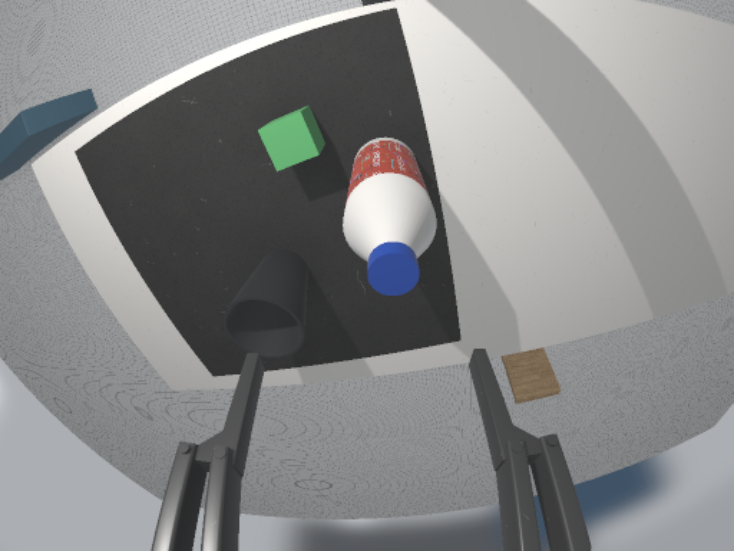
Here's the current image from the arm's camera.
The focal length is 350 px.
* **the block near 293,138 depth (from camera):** 30.5 cm.
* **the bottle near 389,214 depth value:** 21.9 cm.
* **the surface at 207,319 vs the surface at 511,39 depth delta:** 22.5 cm.
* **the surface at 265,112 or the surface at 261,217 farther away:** The surface at 261,217.
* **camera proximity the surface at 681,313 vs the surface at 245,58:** The surface at 245,58.
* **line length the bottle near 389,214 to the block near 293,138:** 14.9 cm.
